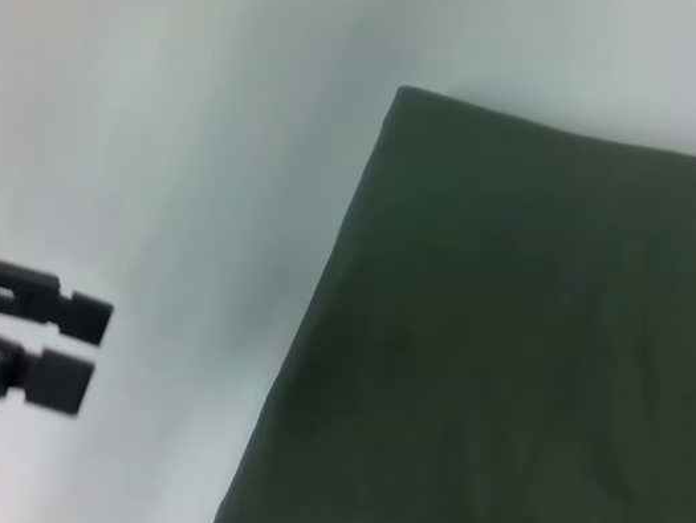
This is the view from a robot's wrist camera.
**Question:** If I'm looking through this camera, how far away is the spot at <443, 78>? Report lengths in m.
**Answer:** I'd say 0.366 metres.

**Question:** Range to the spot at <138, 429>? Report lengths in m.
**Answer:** 0.377 metres from the camera.

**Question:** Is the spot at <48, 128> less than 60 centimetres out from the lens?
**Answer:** yes

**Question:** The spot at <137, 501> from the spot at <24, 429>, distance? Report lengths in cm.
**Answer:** Best guess: 7.9 centimetres.

